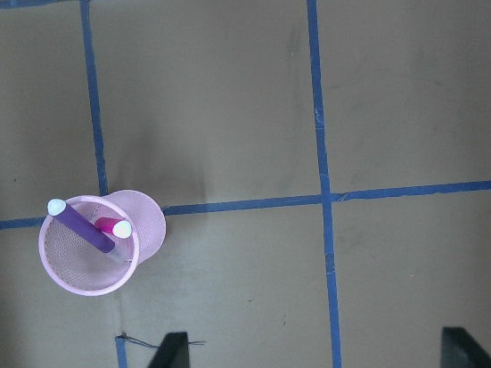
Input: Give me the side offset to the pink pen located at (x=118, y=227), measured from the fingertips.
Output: 15.4 cm left.
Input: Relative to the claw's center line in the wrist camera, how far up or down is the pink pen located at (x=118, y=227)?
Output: 0.3 cm up.
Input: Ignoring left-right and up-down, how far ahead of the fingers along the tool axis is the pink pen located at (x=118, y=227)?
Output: Roughly 19.9 cm.
